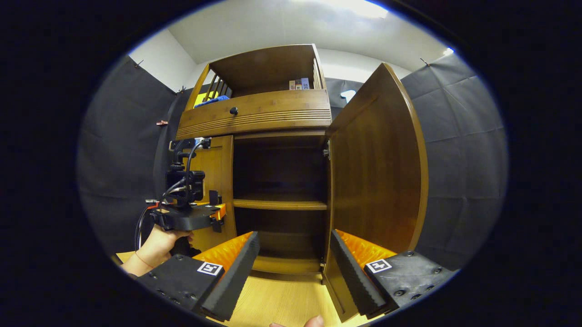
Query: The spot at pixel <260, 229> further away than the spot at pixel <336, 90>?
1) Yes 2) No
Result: 2)
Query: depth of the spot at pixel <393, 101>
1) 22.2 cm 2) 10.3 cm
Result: 2)
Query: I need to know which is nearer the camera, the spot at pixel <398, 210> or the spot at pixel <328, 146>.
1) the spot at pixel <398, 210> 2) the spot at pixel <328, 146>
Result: 1)
